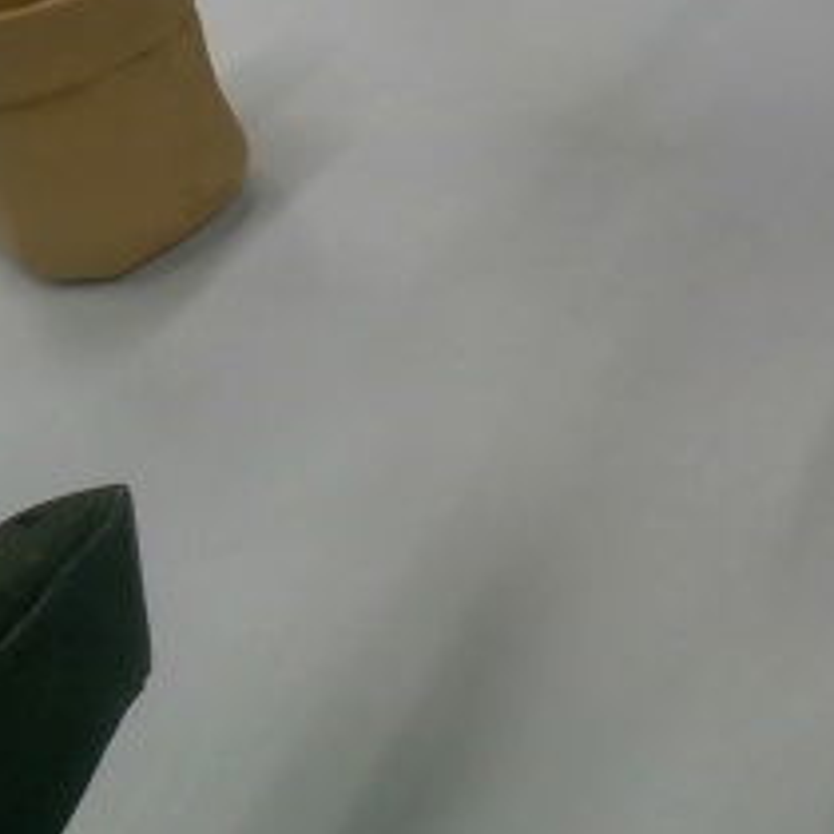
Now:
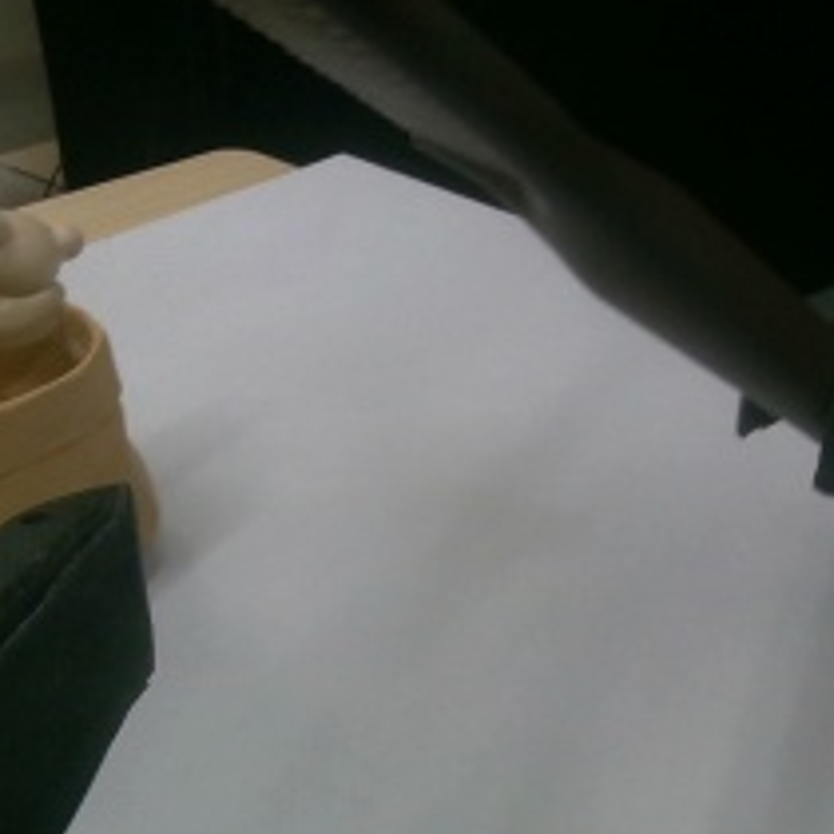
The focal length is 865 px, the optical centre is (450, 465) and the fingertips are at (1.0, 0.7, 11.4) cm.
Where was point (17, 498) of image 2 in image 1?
[106, 112]
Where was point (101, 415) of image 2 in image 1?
[180, 15]
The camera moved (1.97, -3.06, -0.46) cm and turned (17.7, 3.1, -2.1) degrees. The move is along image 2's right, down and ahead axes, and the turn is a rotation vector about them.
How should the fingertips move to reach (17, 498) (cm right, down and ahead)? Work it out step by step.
Same point in image 1: (106, 112)
Lens distortion: small
With the camera's turn undone = (106, 112) rotated by (-17.7, -3.1, 2.1) degrees = (86, 380)
Parallax in y = 380 - 498 = -118 px
Pixels from centre = 380 - 465 = -85 px
Depth = (focal length * move down - pixels from centre * move ahead) / parallax = (865 * (-3.06) - (-85) * (-0.46)) / (-118) = (-2646.9 - 39.1) / (-118) = -2686 / (-118) = 22.8 cm
Right of the camera = (x - centre x) * depth / focal length = (17 - 450) * 22.8 / 865 = -11.4 cm
Down from the camera = (y - centre y) * depth / focal length = (498 - 465) * 22.8 / 865 = 0.9 cm
Offset = (right, down, depth) - fingertips = (-11.4, 0.9, 22.8) - (1.0, 0.7, 11.4) = (-12.4, 0.2, 11.4) cm
Between the fingers? no
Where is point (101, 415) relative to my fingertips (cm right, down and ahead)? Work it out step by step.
Same point in image 1: (180, 15)
Lens distortion: small
With the camera's turn undone = (180, 15) rotated by (-17.7, -3.1, 2.1) degrees = (169, 302)
Parallax in y = 302 - 415 = -113 px
Pixels from centre = 302 - 465 = -163 px
Depth = (focal length * move down - pixels from centre * move ahead) / parallax = (865 * (-3.06) - (-163) * (-0.46)) / (-113) = (-2646.9 - 74.98) / (-113) = -2721.88 / (-113) = 24.1 cm
Right of the camera = (x - centre x) * depth / focal length = (101 - 450) * 24.1 / 865 = -9.7 cm
Down from the camera = (y - centre y) * depth / focal length = (415 - 465) * 24.1 / 865 = -1.4 cm
Offset = (right, down, depth) - fingertips = (-9.7, -1.4, 24.1) - (1.0, 0.7, 11.4) = (-10.7, -2.1, 12.7) cm
Between the fingers? no
